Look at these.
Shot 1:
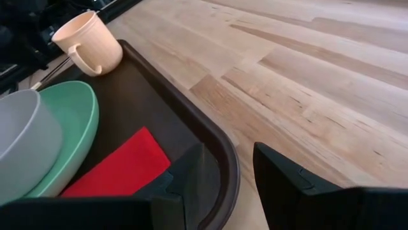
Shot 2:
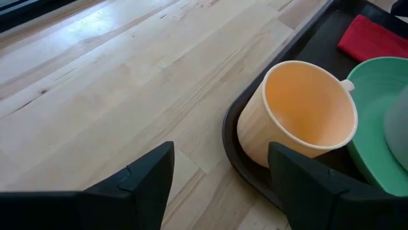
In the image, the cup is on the right.
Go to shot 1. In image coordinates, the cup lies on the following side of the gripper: left.
